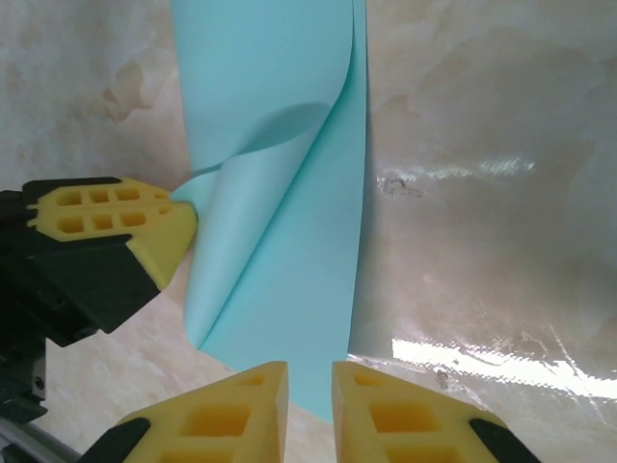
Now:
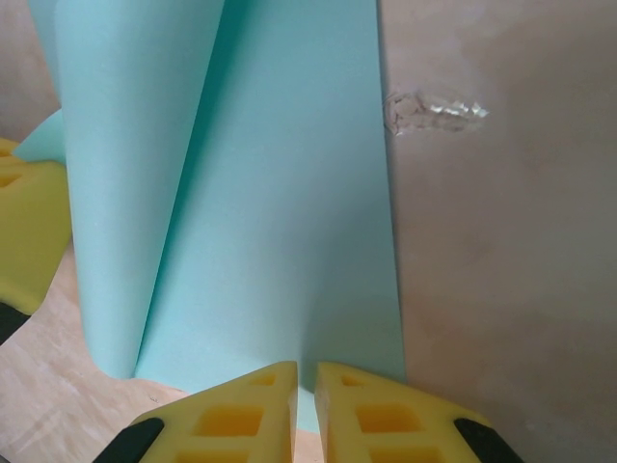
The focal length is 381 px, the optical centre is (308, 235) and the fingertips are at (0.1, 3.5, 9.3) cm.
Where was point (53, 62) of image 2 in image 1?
[195, 150]
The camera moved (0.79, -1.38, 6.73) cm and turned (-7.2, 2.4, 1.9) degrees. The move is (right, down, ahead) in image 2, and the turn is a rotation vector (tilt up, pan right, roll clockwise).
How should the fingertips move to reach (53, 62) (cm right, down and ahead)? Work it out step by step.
In image 1: (195, 150)
Lens distortion: small
Without the rotation = (195, 150) rotated by (7.2, -2.4, -1.9) degrees = (169, 101)
Disparity in x = 169 - 53 = 116 px
Pixels from centre = 169 - 308 = -139 px
Depth = (focal length · move right - pixels from centre · move ahead) / disparity = (381 · 0.79 - (-139) · 6.73) / 116 = (300.99 - (-935.47)) / 116 = 1236.46 / 116 = 10.7 cm
Right of the camera ≈ -7.3 cm
Down from the camera ≈ -5.0 cm
From the fingertips = (right, down, depth) - fingertips = (-7.3, -5.0, 10.7) - (0.1, 3.5, 9.3) = (-7.4, -8.5, 1.4) cm
Between the fingers? no
